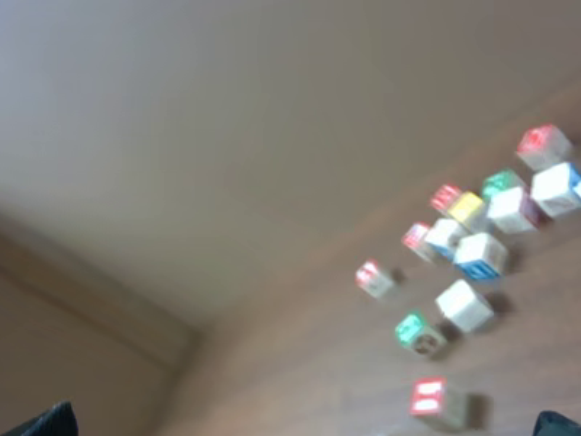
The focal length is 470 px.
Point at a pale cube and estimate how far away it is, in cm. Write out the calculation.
Position in the image: (555, 195)
Opposite edges: (547, 169), (568, 211)
Size in pixels = √((568 - 547)² + (211 - 169)²) = 47 px
Actual size ≈ 4.2 cm
Distance from the camera = focal length · actual size / size in pixels = 470 · 4.2 / 47 = 42.0 cm
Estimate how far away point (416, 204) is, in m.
0.640
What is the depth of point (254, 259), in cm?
89.9
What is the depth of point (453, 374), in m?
0.406
